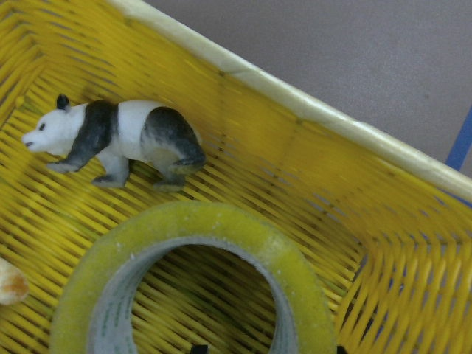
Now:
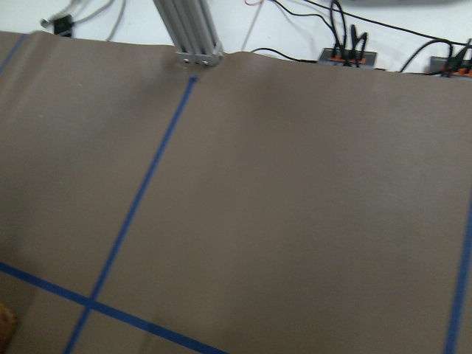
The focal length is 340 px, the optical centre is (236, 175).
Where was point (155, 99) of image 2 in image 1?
out of view
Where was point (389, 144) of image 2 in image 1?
out of view
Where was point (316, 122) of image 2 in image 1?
out of view
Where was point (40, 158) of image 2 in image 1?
out of view
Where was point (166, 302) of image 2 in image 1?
out of view
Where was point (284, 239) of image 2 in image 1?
out of view
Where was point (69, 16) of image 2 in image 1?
out of view
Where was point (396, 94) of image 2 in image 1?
out of view
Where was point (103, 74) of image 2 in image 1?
out of view
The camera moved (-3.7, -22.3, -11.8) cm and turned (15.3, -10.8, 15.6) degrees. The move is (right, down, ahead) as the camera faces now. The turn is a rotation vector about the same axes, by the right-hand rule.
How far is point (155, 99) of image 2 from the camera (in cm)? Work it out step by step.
In image 1: out of view, so can't triangulate
Estimated depth ≈ 53.1 cm
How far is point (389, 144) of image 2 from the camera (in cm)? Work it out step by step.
In image 1: out of view, so can't triangulate
Estimated depth ≈ 42.3 cm
